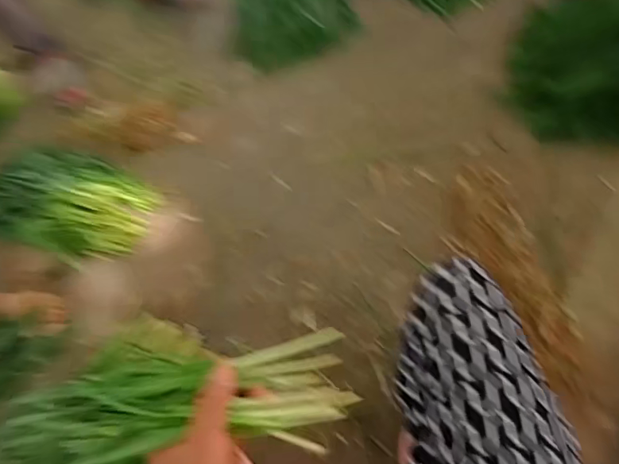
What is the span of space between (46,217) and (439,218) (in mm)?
890

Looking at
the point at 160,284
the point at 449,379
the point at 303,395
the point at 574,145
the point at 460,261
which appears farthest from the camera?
the point at 160,284

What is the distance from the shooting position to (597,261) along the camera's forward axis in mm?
864

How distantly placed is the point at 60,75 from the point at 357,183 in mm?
946

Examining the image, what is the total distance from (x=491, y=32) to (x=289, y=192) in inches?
24.51

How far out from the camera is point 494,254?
855 millimetres

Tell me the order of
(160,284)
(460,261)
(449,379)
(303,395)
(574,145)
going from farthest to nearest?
(160,284) > (574,145) > (460,261) > (449,379) > (303,395)

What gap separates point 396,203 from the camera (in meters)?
0.98

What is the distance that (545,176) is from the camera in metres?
0.94

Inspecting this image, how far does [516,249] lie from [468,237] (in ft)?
0.31

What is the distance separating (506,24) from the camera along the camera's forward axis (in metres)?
1.04

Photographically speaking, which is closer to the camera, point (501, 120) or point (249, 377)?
point (249, 377)

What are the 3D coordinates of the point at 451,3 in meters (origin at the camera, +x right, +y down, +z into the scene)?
(0.393, -0.633, 1.189)

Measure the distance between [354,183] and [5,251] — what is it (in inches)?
32.35

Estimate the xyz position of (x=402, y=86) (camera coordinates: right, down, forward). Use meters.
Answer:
(0.228, -0.357, 1.081)

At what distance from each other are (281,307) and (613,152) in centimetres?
74.8

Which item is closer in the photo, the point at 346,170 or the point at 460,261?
the point at 460,261

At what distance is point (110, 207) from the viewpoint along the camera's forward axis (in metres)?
1.07

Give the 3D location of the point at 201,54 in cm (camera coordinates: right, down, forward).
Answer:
(-31.2, -52.5, 136.2)

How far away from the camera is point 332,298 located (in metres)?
0.92

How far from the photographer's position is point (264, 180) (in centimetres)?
105.9

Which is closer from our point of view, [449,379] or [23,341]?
[449,379]

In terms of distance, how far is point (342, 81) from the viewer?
1.16 metres
